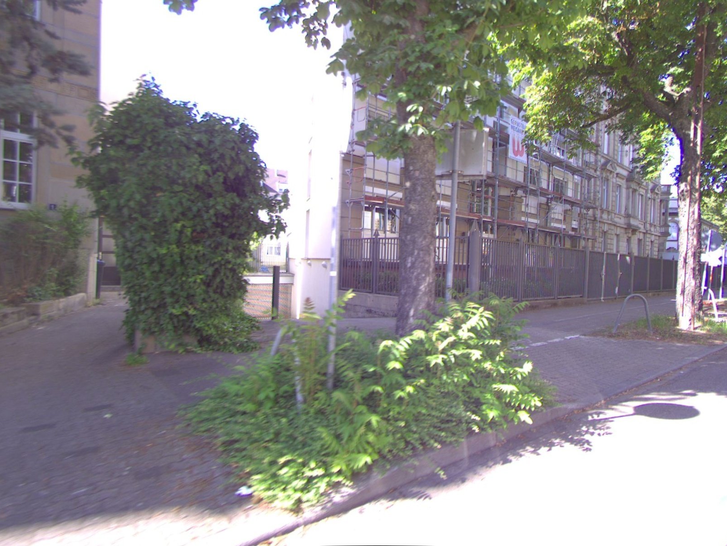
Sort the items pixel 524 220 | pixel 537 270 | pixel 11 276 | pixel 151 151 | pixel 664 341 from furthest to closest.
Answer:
pixel 524 220
pixel 537 270
pixel 664 341
pixel 11 276
pixel 151 151

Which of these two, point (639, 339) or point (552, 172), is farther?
point (552, 172)

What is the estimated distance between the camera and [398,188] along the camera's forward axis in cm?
1790

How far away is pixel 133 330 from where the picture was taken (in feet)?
20.6

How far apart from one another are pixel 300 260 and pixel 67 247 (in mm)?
16782

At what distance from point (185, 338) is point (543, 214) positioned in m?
24.2

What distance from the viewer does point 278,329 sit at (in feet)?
28.1

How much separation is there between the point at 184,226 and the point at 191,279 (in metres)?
0.68

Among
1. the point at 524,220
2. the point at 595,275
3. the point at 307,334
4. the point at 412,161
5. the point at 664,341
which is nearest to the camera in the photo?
the point at 412,161

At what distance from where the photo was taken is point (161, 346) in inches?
242

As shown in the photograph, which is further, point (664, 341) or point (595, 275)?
point (595, 275)

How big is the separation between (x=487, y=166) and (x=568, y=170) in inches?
1006

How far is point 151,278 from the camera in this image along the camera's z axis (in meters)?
5.89

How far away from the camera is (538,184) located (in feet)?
77.4

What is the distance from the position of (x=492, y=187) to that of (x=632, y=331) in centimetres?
1500

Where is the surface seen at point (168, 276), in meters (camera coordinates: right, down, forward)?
(-2.54, 0.04, 5.99)

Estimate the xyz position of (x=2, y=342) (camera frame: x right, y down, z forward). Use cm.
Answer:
(-515, 96, 663)

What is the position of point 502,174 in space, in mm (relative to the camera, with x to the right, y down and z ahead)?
(6615, -4507, 21165)

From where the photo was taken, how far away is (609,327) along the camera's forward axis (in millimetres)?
10317

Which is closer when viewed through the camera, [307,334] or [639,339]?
[307,334]

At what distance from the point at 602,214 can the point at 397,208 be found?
837 inches

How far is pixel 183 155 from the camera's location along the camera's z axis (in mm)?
5561

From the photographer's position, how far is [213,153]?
5.78 metres
